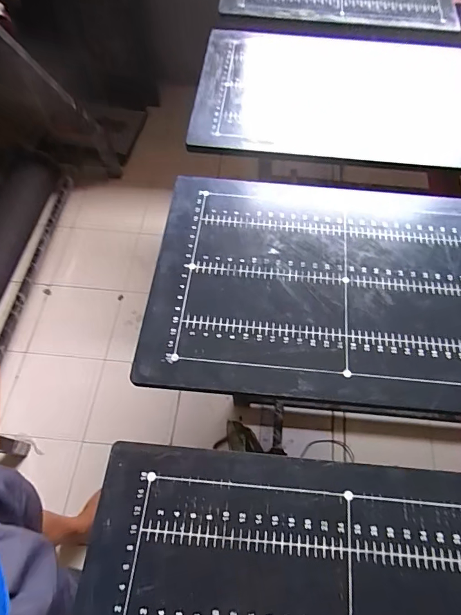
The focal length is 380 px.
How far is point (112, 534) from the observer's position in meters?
0.444

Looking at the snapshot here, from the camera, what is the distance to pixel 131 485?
471mm

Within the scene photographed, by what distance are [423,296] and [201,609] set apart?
0.526m

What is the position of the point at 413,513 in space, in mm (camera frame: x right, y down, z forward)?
(227, 255, 439)

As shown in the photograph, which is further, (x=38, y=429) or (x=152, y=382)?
(x=38, y=429)

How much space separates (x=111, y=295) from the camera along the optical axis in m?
1.694

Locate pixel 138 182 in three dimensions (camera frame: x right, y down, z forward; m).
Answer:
(-0.492, -0.668, 2.132)

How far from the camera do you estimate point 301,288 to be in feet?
1.987

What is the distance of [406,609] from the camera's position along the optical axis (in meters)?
0.394

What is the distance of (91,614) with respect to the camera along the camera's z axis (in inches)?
16.02

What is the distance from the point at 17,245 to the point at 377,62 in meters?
1.790

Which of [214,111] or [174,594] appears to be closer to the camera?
[174,594]

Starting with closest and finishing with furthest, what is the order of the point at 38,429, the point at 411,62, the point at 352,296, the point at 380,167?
the point at 352,296 → the point at 380,167 → the point at 411,62 → the point at 38,429

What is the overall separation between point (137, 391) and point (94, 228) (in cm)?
90.0

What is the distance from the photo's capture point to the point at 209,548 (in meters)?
0.432

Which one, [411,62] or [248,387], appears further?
[411,62]

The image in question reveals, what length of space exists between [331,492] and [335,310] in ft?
0.856

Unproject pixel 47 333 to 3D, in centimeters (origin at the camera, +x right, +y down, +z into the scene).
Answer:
(-75.7, 11.2, 162.9)

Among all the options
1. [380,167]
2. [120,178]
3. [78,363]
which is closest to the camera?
[380,167]

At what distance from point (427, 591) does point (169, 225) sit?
641 mm

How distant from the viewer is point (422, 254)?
63.3 cm

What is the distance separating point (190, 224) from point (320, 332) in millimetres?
298

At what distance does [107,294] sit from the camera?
5.589ft
